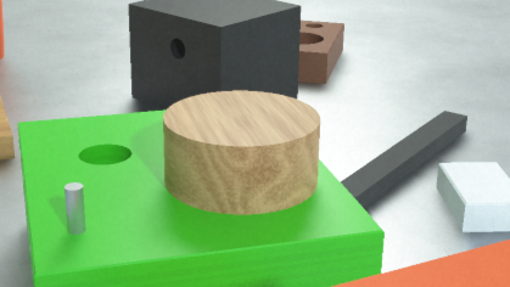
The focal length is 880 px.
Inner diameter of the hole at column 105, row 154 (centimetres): 2 cm
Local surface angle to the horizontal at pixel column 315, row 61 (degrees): 90°
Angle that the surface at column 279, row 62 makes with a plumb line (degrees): 0°
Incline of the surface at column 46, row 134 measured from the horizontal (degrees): 0°
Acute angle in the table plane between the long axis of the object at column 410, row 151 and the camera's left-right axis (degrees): 55°
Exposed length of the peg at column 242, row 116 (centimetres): 2 cm
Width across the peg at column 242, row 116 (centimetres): 5 cm
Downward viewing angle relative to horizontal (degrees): 22°
